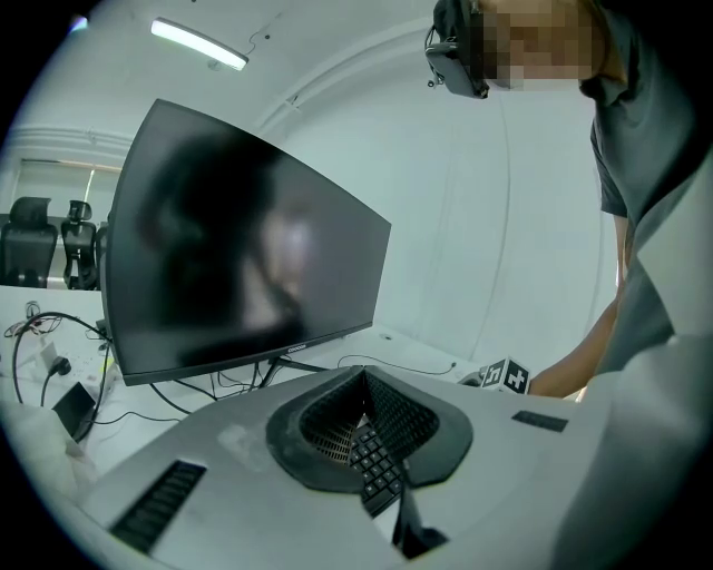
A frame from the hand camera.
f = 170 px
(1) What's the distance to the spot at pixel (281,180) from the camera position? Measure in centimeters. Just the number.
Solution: 22.5
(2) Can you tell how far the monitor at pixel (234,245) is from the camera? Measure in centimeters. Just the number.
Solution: 19.9
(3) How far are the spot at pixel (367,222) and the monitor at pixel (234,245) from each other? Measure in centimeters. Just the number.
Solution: 31.7
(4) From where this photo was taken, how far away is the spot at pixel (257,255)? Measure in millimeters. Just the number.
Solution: 230
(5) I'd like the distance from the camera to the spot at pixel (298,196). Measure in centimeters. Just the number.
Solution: 25.7
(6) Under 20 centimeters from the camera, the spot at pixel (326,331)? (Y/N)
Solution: N
